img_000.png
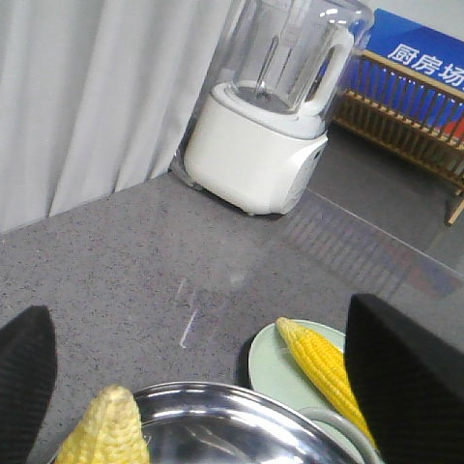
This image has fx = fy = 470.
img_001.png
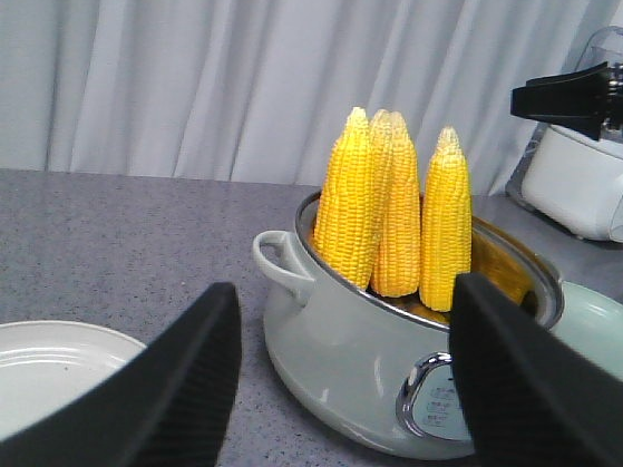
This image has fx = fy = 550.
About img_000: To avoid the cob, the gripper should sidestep right.
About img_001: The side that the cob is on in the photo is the right.
